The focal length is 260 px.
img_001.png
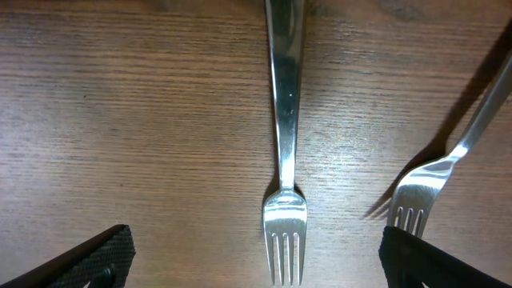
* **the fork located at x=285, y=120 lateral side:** right
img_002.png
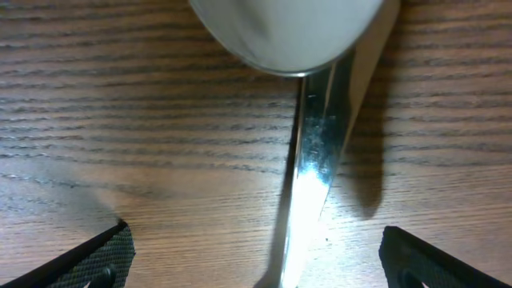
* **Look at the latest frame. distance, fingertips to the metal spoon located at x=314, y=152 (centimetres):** 4.1
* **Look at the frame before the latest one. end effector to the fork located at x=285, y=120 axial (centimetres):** 4.4
